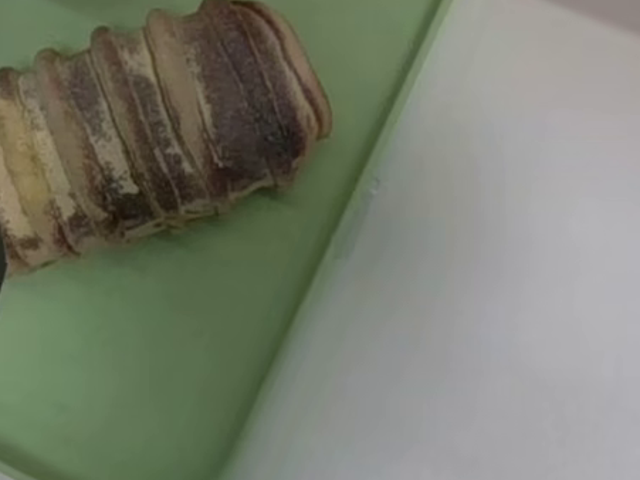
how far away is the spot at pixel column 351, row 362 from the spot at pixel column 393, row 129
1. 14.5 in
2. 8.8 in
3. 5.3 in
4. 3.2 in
4
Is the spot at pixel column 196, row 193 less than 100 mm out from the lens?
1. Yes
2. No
2
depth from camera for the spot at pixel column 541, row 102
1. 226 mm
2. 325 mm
2
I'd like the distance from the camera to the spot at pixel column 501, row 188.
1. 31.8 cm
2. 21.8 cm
1
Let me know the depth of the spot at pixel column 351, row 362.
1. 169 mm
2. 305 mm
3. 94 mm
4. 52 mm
2
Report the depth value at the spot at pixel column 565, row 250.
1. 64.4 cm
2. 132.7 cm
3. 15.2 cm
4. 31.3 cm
4
